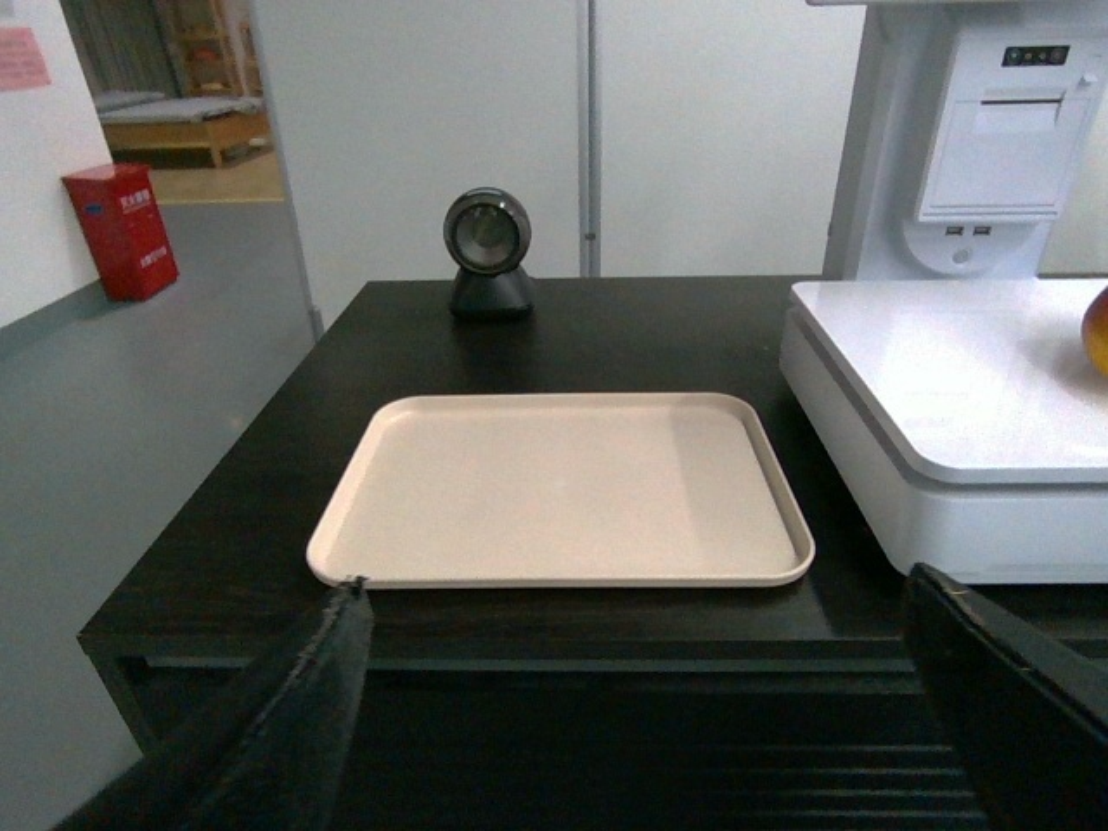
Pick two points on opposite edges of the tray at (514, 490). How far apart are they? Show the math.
True span ≈ 30.0 cm
Endpoints: (334, 492), (788, 489)
Span in the image = sqrt((788 - 334)^2 + (492 - 489)^2) = 454 px
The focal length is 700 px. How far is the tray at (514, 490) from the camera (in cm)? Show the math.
Depth = focal length * true span / span in the image = 700 * 30.0 / 454 = 46.3 cm
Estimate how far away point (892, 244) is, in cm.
63.2
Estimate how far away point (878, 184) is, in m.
0.61
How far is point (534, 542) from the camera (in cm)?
43.6
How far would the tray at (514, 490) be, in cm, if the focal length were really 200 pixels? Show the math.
Depth = focal length * true span / span in the image = 200 * 30.0 / 454 = 13.2 cm
